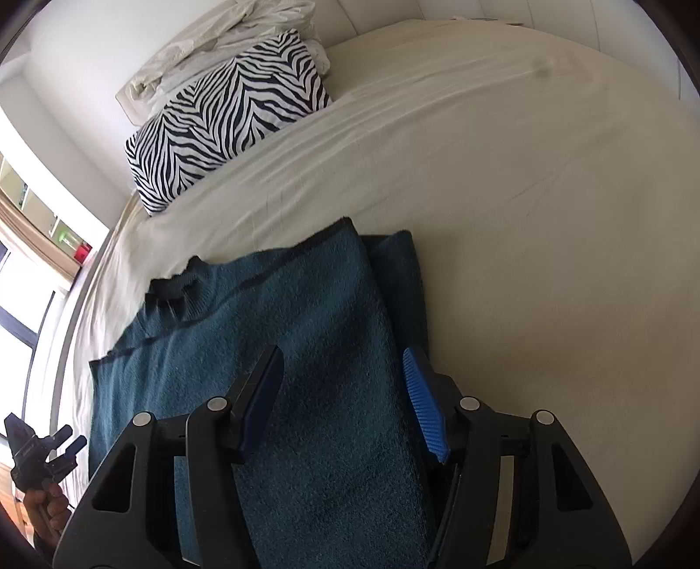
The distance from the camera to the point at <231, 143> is 49.9 centimeters.
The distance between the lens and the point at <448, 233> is 17.9 centimeters.
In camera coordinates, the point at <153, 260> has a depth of 38.8 centimeters.
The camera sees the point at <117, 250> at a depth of 59.0 centimeters.
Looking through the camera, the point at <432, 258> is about 17.5 centimeters away.
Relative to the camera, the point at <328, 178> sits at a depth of 27.1 centimeters.
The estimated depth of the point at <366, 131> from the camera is 29.5 centimeters.
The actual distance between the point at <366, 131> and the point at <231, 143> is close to 36.8 centimeters.
